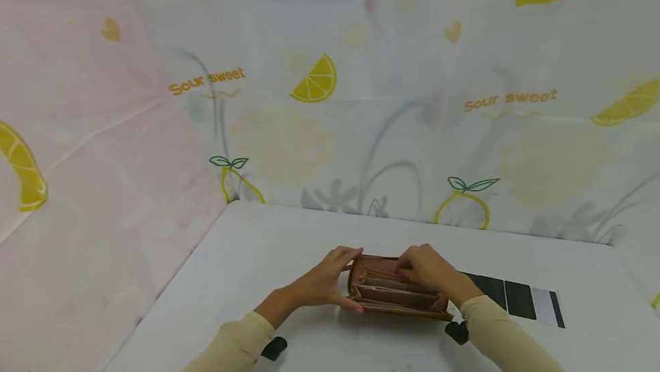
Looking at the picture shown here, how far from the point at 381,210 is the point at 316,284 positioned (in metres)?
0.324

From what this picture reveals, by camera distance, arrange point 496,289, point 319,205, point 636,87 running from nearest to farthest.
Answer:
point 636,87 < point 496,289 < point 319,205

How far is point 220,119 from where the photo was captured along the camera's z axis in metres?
0.729

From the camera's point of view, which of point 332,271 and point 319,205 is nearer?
point 332,271

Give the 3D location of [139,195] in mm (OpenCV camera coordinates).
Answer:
(-344, 18, 628)

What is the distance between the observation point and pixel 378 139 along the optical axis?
0.662 metres

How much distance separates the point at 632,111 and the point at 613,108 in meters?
0.035

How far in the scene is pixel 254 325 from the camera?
46.0 centimetres

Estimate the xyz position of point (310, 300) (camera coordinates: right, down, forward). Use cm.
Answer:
(-2.9, 20.0, 51.3)

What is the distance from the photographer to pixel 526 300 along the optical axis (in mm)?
595

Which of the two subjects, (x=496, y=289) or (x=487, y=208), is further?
(x=487, y=208)

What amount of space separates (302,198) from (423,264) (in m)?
0.399

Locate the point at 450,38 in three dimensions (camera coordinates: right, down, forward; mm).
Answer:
(194, -265, 491)

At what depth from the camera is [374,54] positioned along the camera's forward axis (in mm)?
546

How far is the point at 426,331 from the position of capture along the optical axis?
571 mm

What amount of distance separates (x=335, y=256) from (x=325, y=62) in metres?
0.388

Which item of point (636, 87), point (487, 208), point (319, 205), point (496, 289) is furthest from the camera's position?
point (319, 205)

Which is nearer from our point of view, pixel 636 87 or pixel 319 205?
pixel 636 87

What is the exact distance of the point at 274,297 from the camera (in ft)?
1.705

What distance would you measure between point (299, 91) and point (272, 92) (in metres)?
0.056

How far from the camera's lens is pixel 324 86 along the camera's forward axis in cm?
61.2

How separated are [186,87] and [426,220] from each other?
0.618 meters

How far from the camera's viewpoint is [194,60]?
0.627 metres
